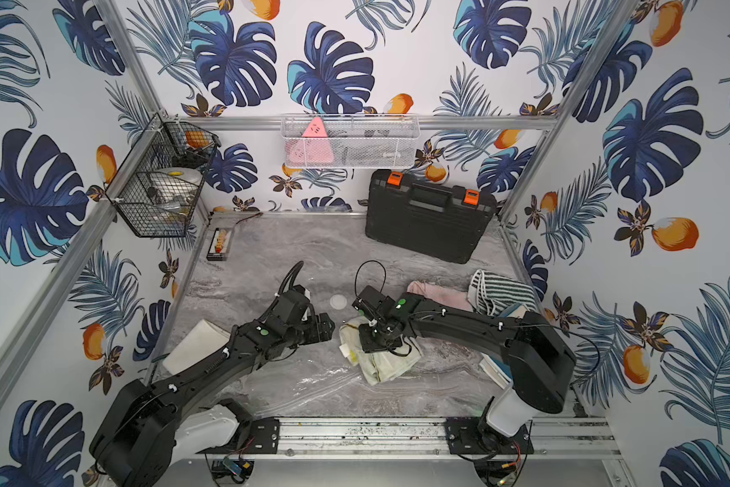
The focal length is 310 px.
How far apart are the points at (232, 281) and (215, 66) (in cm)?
63.1
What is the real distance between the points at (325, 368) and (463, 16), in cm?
95.8
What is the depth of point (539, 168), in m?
1.056
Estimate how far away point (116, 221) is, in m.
0.776
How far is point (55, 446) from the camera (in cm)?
59.9
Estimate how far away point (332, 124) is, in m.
0.928
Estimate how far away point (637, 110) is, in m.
0.709
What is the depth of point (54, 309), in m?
0.561
